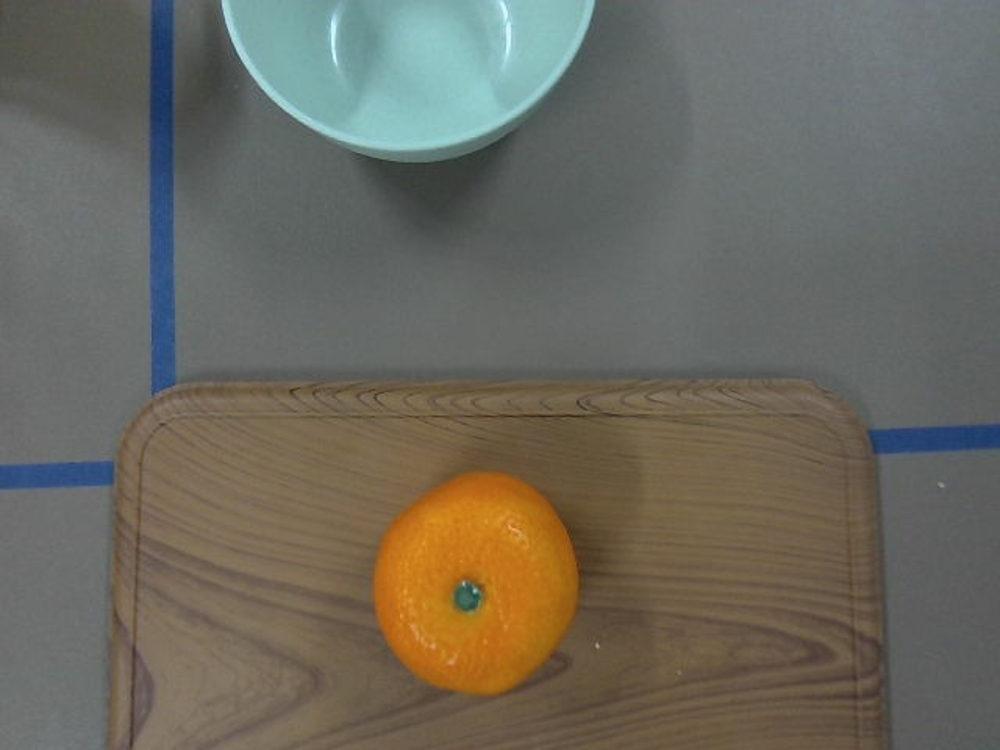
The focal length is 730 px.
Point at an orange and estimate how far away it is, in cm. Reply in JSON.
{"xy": [477, 578], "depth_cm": 23.1}
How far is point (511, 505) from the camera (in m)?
0.241
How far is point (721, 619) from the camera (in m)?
0.279
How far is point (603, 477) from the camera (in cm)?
28.4
